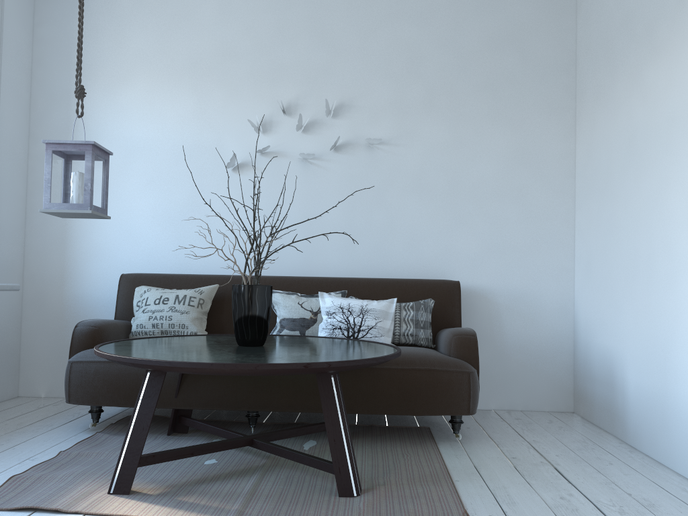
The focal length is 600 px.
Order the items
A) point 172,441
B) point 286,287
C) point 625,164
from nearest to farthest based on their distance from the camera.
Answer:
point 172,441 < point 625,164 < point 286,287

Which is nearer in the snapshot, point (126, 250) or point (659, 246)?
point (659, 246)

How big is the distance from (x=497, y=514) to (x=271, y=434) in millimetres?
1064

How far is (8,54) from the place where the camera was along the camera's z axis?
3.79 meters

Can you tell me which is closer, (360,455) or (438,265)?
(360,455)

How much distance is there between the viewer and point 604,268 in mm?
3395

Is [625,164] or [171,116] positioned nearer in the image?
[625,164]

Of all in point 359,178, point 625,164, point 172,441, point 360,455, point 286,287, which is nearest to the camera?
point 360,455

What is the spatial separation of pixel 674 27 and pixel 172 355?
2.58 meters

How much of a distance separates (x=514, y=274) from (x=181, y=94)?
252cm

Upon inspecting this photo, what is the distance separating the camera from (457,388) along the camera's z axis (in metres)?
2.93

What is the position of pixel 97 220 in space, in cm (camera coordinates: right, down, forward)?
(-166, -33, 399)

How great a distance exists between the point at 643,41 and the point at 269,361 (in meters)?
2.44

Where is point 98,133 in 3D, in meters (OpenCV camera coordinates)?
(-1.66, -0.91, 4.02)

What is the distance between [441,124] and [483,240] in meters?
0.81

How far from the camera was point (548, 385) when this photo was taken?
3851 mm

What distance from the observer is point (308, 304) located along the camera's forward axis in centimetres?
344

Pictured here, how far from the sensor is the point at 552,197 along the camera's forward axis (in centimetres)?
389

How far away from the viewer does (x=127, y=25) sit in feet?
13.2

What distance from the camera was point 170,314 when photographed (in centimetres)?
345

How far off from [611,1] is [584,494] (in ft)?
8.80

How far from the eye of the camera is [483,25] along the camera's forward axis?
395cm

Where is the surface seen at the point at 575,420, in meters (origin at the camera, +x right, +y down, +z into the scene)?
(1.40, 0.91, 3.60)
